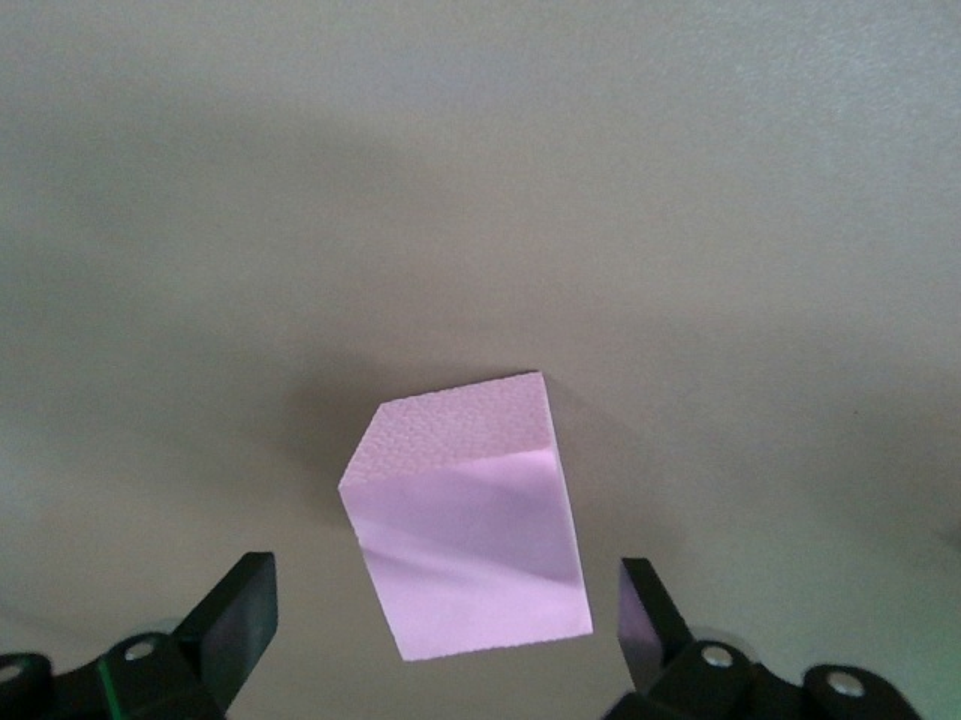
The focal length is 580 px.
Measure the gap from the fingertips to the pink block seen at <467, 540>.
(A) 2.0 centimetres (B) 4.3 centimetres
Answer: A
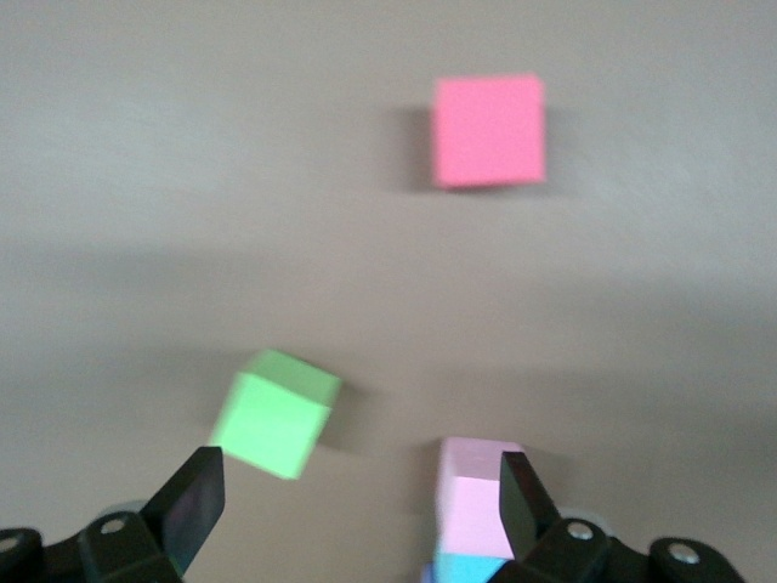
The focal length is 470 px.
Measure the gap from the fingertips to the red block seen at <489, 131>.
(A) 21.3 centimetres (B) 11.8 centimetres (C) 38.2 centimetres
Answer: A
